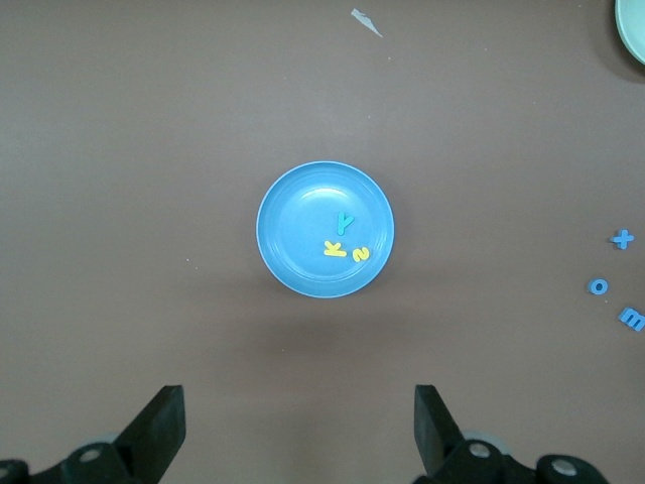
Sideways and up-down adjustment to point the claw at the blue plate at pixel (292, 202)? Tell me briefly. Shift it 3.8 centimetres to the left and 9.1 centimetres up.
Going 97 centimetres along the direction the fingers point: short of the blue plate at pixel (292, 202) still? no
